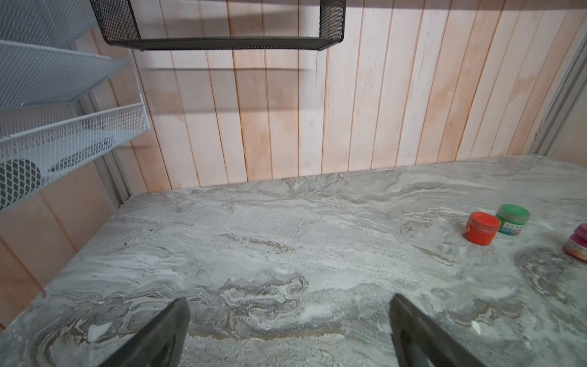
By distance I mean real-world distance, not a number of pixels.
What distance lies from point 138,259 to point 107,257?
4.9 cm

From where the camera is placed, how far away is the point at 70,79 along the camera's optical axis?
0.29 meters

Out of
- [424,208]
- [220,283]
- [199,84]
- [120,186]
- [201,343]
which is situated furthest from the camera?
[120,186]

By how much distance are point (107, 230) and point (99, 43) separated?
0.32 meters

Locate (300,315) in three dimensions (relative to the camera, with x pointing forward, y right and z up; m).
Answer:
(0.222, 0.013, -0.129)

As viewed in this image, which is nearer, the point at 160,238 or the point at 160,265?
the point at 160,265

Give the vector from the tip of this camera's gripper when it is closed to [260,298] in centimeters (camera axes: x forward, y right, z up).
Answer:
(14.5, -3.3, -7.1)

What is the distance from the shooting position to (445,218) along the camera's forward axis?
355mm

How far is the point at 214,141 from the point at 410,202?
1.390 ft

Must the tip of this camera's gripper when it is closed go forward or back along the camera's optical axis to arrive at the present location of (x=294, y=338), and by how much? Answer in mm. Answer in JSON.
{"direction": "forward", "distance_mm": 107}

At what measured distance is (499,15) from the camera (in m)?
0.47

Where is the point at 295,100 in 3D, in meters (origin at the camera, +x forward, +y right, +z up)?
(0.467, 0.017, 0.186)

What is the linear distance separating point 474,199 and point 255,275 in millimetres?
438

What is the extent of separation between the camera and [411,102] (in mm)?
518

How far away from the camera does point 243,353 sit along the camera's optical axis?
0.19 meters

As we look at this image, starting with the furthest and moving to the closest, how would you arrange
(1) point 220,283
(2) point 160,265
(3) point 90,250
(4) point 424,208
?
(4) point 424,208
(3) point 90,250
(2) point 160,265
(1) point 220,283

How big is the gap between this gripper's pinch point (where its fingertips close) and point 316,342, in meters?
0.14

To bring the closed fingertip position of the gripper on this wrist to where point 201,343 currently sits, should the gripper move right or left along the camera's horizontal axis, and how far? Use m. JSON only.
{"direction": "left", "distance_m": 0.085}

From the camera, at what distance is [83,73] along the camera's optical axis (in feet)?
0.98

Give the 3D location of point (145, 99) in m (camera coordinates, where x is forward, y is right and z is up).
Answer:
(0.405, -0.282, 0.163)

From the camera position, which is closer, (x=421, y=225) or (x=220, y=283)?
(x=220, y=283)

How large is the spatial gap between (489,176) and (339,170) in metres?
0.34

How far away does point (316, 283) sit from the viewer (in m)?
0.25

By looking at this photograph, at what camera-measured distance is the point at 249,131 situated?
0.47m

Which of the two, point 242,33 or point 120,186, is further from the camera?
point 120,186

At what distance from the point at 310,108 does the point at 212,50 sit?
229 mm

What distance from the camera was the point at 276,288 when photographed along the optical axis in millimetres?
250
